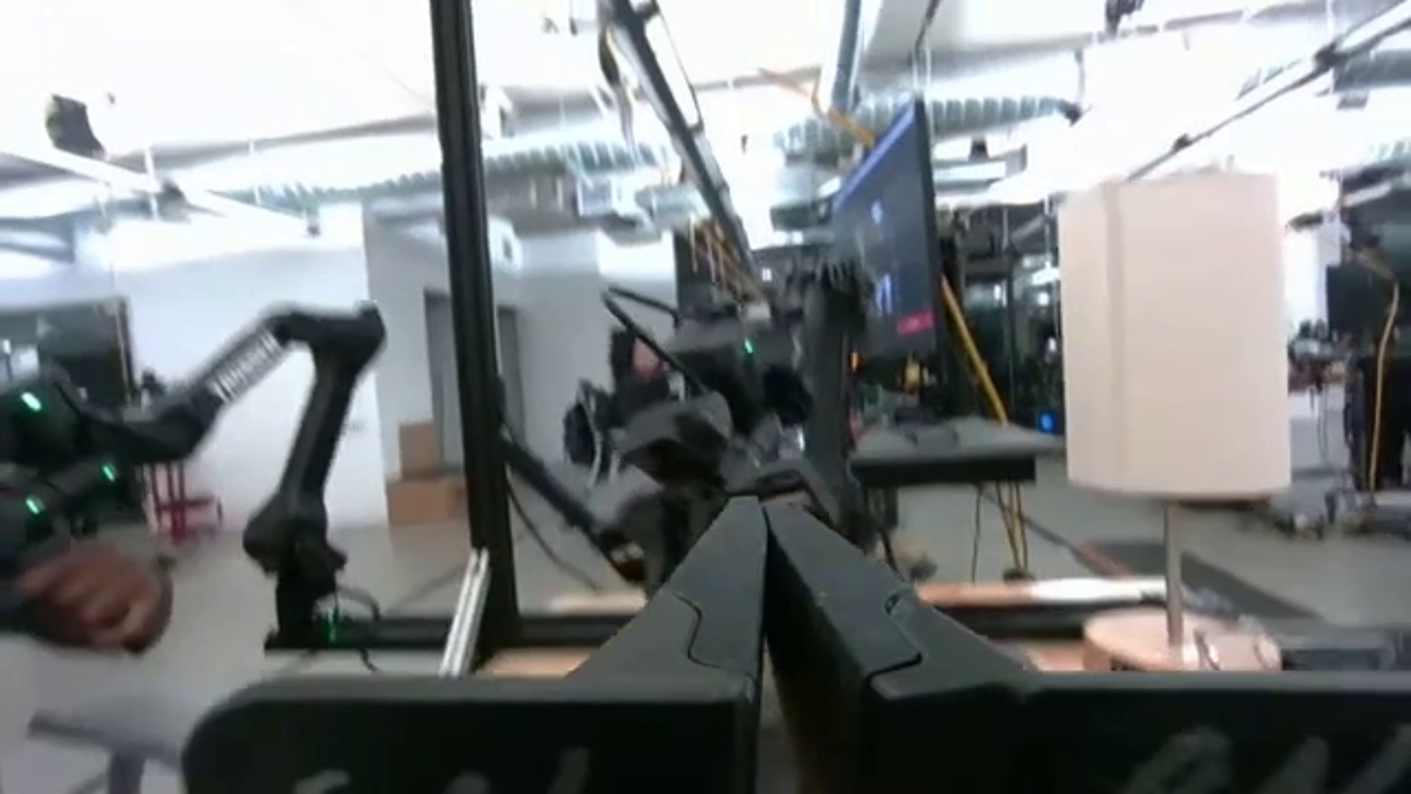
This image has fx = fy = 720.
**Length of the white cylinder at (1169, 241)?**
23.9 cm end to end.

